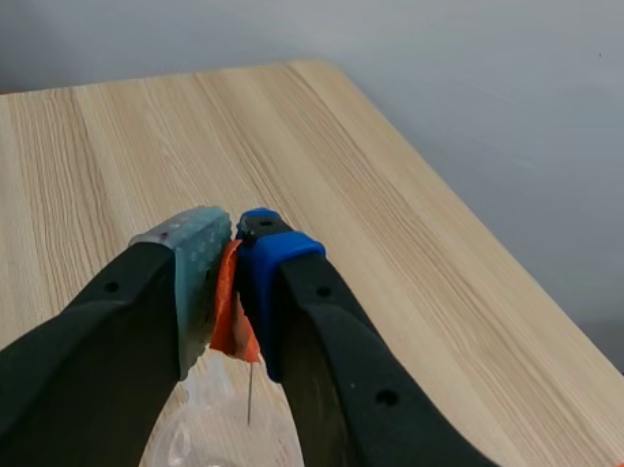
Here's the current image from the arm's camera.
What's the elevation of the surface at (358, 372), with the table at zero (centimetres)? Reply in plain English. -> Relative to the table, the height of the surface at (358, 372) is 35.9 cm.
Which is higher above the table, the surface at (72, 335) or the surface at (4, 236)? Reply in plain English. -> Of the surface at (72, 335) and the surface at (4, 236), the surface at (72, 335) is higher.
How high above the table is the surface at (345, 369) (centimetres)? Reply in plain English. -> Relative to the table, the height of the surface at (345, 369) is 35.8 cm.
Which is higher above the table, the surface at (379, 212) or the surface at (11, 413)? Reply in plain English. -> The one that's higher is the surface at (11, 413).
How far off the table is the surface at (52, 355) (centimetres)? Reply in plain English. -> Relative to the table, the height of the surface at (52, 355) is 35.5 cm.
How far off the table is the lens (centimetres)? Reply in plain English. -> The camera is 42.0 cm above the table.
